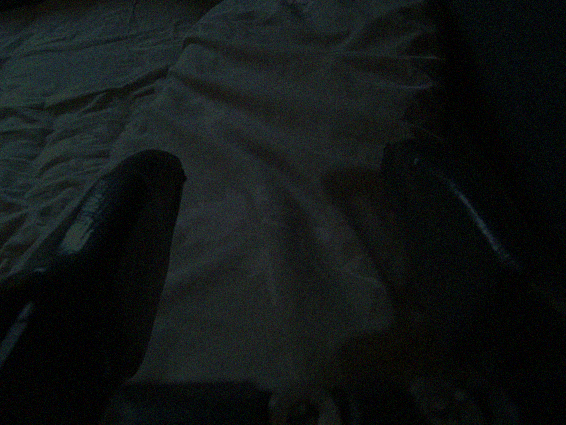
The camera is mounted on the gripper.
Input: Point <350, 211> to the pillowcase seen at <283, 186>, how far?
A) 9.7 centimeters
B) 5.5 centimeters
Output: B
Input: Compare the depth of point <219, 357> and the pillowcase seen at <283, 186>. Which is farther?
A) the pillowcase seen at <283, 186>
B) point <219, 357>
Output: A
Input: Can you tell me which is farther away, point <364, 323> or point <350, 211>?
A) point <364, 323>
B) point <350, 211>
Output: B
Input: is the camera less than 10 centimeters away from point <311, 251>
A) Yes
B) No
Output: B
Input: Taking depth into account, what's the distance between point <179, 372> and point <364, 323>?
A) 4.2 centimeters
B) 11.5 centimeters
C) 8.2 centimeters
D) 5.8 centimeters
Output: B
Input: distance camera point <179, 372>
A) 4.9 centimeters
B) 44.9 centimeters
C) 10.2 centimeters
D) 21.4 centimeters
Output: D
